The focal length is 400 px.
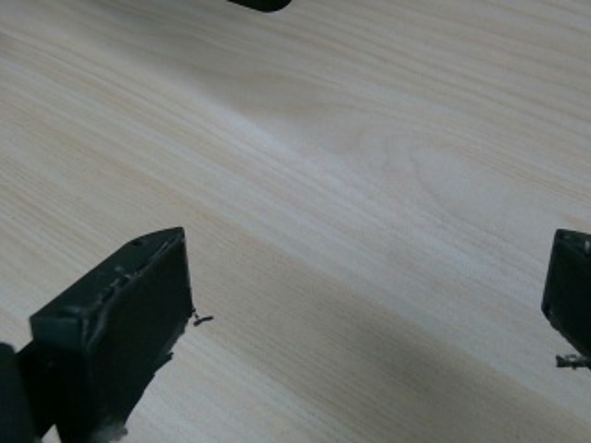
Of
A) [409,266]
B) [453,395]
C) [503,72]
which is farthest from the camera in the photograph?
[503,72]

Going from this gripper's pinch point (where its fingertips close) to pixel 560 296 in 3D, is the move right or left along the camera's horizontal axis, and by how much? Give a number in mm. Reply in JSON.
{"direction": "right", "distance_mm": 38}

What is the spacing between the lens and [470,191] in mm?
166

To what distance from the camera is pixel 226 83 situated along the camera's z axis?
0.696 feet

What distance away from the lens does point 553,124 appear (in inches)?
6.74

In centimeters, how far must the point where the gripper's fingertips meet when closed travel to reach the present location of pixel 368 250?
5.5

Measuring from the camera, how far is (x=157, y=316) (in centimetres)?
8.1

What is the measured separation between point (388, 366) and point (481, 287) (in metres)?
0.047

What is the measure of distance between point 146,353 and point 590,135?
192mm

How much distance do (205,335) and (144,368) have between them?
3.49 inches

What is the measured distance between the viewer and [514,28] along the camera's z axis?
0.195 meters

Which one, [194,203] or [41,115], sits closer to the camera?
[194,203]

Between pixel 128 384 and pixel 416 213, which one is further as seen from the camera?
pixel 416 213

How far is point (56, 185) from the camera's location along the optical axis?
0.205 meters

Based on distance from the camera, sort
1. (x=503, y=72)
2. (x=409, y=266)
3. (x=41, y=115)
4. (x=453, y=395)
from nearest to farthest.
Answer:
(x=453, y=395)
(x=409, y=266)
(x=503, y=72)
(x=41, y=115)

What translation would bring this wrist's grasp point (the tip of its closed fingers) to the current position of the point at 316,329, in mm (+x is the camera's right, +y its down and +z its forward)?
(-11, 36, 45)

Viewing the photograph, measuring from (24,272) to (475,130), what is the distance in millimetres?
213

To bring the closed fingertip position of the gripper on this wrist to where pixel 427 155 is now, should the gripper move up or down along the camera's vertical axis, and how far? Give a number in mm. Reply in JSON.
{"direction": "up", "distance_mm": 36}

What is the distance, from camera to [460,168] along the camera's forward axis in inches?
6.73

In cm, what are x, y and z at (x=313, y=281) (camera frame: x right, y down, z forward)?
(0.8, 2.4, 16.4)

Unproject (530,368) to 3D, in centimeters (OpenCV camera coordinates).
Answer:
(8.5, 5.3, 13.7)

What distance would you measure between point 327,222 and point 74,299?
0.118 meters

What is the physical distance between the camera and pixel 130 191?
0.645 ft

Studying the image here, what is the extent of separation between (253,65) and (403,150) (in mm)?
93

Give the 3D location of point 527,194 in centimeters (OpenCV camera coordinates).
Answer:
(9.8, -1.1, 16.1)

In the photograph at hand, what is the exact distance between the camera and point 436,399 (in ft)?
0.457

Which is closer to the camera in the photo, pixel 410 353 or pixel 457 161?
pixel 410 353
